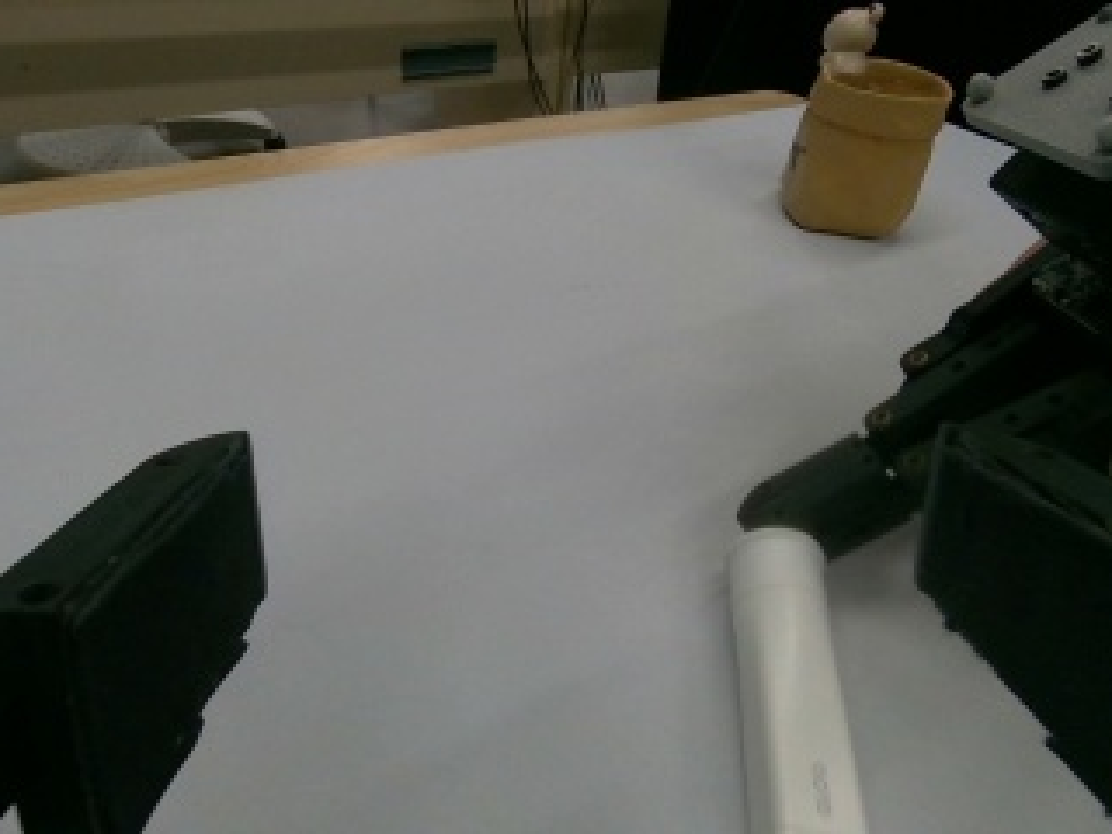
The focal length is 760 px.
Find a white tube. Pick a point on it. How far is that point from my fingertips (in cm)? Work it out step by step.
Where the fingertips would meet: at (575, 467), depth ~ 11.4 cm
White tube: at (804, 800), depth ~ 15.2 cm
Forward = object depth - fingertip depth = 15.2 - 11.4 = 3.8 cm
Right of the fingertips ~ 5.0 cm
Down from the fingertips ~ 7.1 cm
Distance = sqrt(forward**2 + right**2 + down**2) = sqrt(3.8**2 + 5.0**2 + 7.1**2) = 9.5 cm
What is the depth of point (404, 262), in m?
0.36
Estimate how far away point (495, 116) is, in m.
1.60
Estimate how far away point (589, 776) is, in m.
0.17
